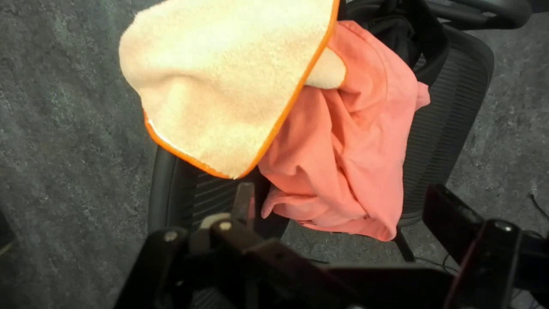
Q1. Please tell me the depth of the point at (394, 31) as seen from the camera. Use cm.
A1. 53.4

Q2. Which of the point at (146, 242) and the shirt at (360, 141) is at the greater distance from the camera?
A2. shirt at (360, 141)

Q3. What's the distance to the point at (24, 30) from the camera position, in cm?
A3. 109.6

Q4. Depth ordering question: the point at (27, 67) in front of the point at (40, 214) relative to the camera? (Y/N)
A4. Y

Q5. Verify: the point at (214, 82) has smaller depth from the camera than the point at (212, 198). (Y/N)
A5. Y

